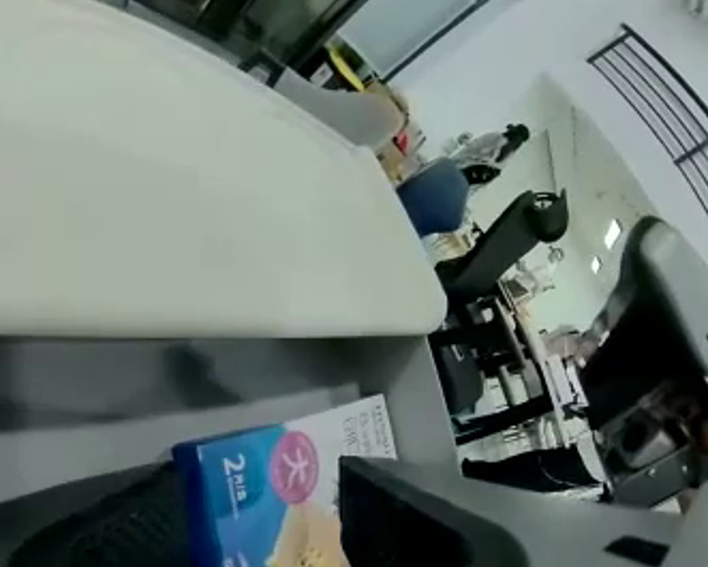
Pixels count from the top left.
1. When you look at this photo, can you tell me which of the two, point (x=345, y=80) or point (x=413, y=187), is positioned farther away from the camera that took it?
Point (x=345, y=80)
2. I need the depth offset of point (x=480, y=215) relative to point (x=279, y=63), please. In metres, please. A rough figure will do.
4.2 m
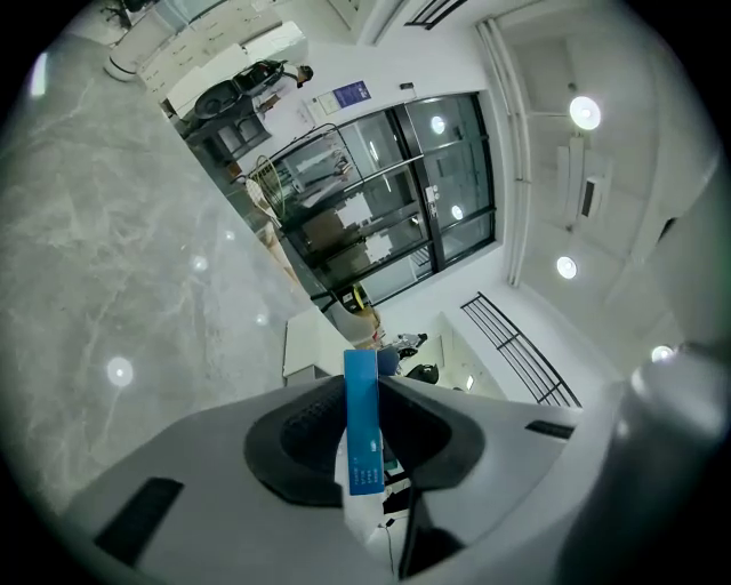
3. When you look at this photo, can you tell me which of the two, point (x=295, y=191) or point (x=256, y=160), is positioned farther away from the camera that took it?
Point (x=295, y=191)
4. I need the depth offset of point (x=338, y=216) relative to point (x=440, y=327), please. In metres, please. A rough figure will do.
-2.1 m
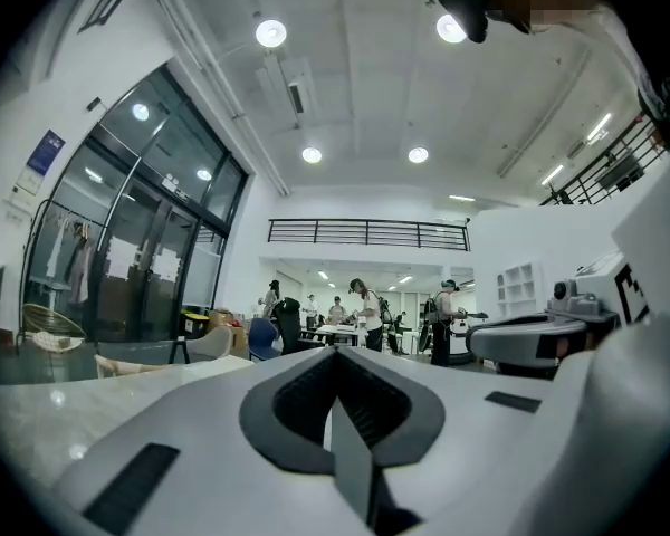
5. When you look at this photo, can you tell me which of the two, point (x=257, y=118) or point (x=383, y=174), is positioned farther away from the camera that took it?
Point (x=383, y=174)
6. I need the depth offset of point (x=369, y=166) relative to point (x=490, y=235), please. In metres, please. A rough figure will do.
1.8 m
